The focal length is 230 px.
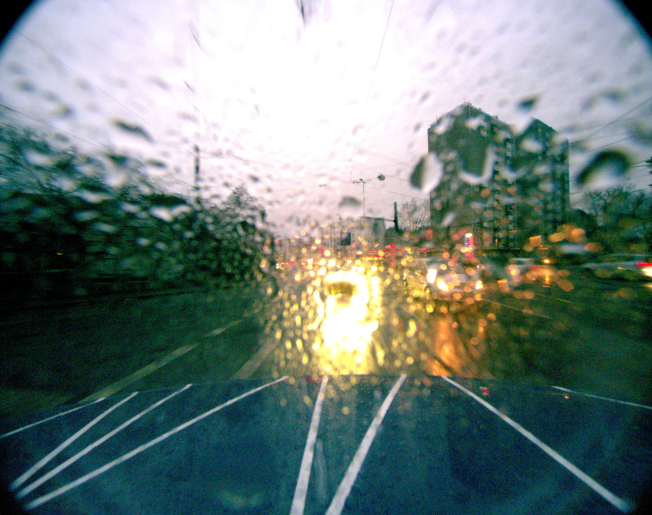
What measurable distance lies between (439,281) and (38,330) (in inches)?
478

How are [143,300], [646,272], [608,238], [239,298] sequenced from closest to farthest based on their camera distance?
[239,298]
[143,300]
[646,272]
[608,238]

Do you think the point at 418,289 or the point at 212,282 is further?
the point at 212,282

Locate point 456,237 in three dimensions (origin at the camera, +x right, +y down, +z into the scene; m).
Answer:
(36.45, -6.35, 64.61)

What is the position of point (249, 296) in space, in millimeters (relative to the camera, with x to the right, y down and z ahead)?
(-3966, 1853, 11751)

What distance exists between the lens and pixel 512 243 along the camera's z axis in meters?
69.0

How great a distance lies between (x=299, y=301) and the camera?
964 cm

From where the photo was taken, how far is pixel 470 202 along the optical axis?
2407 inches

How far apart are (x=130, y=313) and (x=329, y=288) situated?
350 inches

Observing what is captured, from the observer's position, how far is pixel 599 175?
719 inches

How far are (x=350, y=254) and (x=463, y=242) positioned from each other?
37769 mm

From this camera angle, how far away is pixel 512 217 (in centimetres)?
6920

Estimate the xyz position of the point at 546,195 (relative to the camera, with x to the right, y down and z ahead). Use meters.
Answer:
(68.56, -20.12, 71.73)

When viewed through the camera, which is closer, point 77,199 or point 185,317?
point 185,317

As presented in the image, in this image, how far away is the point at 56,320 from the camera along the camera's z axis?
739cm

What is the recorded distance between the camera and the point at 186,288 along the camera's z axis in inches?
598

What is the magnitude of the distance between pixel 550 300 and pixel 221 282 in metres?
19.0

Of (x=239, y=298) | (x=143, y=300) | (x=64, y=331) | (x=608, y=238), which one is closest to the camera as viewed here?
(x=64, y=331)

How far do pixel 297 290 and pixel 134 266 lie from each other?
17036 millimetres

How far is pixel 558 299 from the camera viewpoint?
357 inches

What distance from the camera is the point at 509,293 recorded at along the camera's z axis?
10808 millimetres

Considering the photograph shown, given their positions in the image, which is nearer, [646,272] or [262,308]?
[262,308]

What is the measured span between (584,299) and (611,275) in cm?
990
